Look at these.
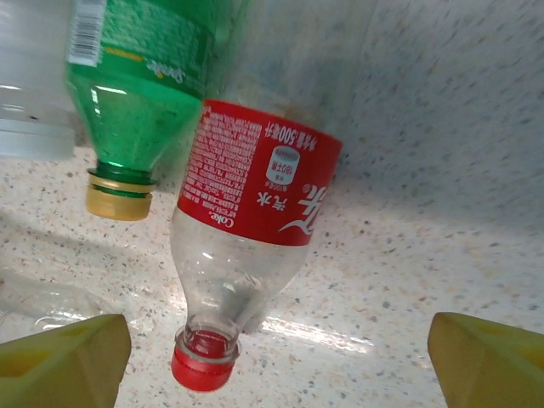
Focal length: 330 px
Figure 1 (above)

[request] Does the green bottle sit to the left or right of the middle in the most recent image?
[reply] left
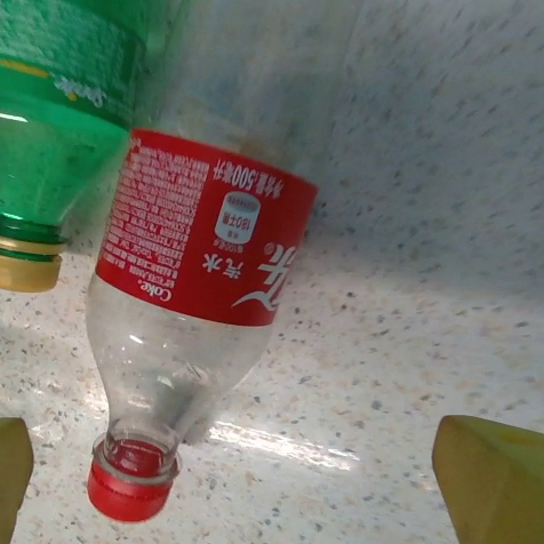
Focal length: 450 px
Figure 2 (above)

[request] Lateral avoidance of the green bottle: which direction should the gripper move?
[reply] right
